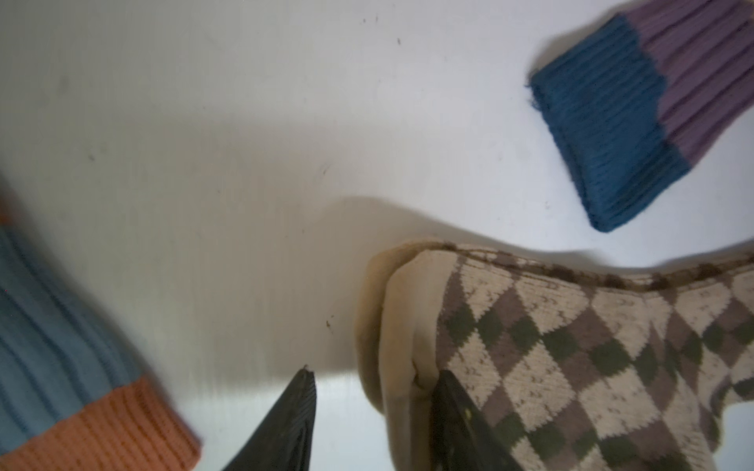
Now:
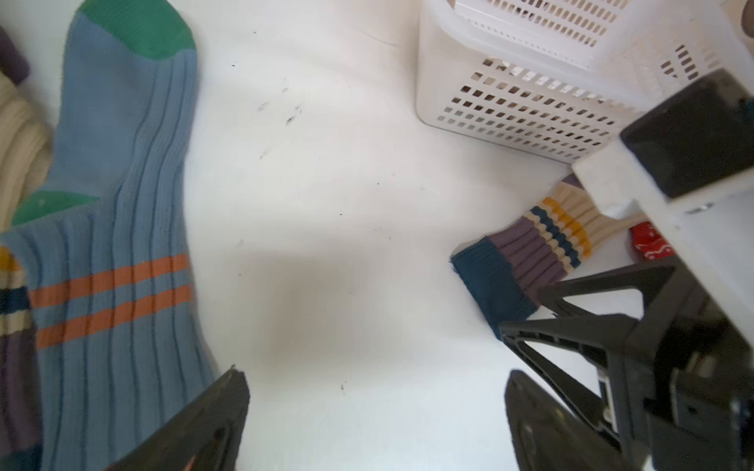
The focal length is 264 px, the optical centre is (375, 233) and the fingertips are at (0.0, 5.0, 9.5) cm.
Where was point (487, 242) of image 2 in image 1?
[621, 25]
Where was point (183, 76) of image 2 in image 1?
out of view
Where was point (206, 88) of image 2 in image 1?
out of view
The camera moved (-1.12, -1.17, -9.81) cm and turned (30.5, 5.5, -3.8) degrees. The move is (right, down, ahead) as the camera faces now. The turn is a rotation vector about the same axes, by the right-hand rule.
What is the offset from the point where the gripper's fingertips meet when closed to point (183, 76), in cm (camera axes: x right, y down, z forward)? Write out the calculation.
In image 1: out of view, so can't triangulate
Depth ≈ 20.3 cm
Right of the camera ≈ -14.8 cm
Down from the camera ≈ -11.4 cm
Offset = (right, down, depth) - fingertips = (-14.8, -11.4, 20.3) - (0.0, 5.0, 9.5) = (-14.8, -16.4, 10.8) cm
Would closing now pinch that exact spot? no
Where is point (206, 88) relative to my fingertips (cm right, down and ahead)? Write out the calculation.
In image 1: out of view, so can't triangulate
Depth ≈ 21.4 cm
Right of the camera ≈ -13.7 cm
Down from the camera ≈ -11.1 cm
Offset = (right, down, depth) - fingertips = (-13.7, -11.1, 21.4) - (0.0, 5.0, 9.5) = (-13.7, -16.1, 11.9) cm
Would closing now pinch that exact spot? no
